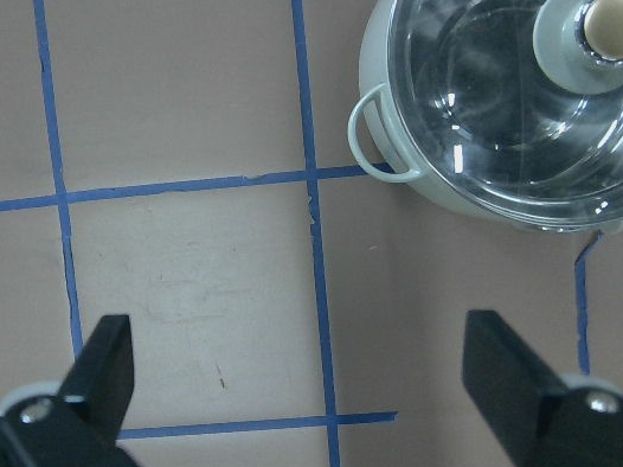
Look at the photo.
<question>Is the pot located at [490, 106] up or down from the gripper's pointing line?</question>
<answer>Up.</answer>
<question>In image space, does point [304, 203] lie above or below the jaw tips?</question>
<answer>Above.</answer>
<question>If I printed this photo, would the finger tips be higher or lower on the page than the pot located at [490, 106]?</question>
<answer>Lower.</answer>
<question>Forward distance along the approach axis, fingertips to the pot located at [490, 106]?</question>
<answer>30.8 centimeters.</answer>
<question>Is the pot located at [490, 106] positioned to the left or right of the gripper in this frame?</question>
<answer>Right.</answer>
